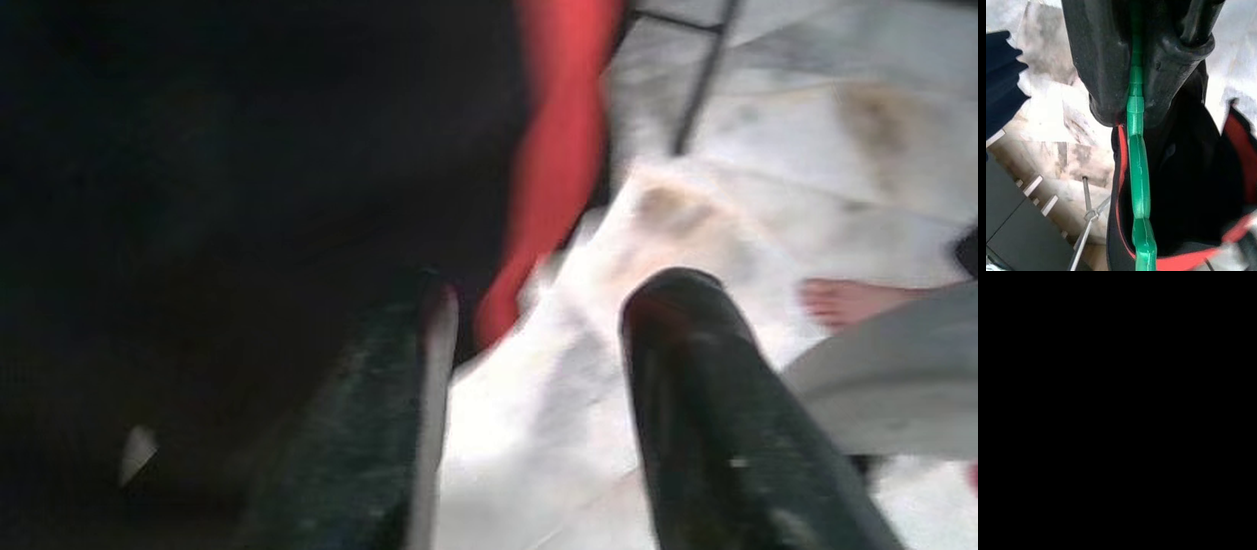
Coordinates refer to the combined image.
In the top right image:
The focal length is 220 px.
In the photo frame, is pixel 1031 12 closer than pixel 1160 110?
No

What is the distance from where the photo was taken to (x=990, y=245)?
3.491 ft

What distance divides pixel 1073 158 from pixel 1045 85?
44.9 centimetres

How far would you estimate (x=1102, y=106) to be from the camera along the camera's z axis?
7.6 cm

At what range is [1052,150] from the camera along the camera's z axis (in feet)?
4.336

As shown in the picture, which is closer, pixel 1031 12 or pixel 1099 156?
pixel 1031 12

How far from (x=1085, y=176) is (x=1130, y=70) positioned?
4.378 feet

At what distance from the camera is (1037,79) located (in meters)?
1.054

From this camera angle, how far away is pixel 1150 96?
0.071 m

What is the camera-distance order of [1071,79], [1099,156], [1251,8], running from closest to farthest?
[1251,8] → [1071,79] → [1099,156]

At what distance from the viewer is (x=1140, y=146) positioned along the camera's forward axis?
0.073 meters

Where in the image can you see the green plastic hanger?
(1138, 186)

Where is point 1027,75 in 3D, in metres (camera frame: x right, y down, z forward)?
(-0.447, -0.284, 1.061)

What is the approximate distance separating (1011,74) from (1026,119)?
48.1 cm

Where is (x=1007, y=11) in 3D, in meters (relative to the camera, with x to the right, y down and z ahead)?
(-0.470, -0.512, 0.913)

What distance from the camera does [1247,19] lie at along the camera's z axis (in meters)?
0.687

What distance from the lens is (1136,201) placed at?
0.076 meters

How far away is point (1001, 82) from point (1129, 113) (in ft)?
2.733
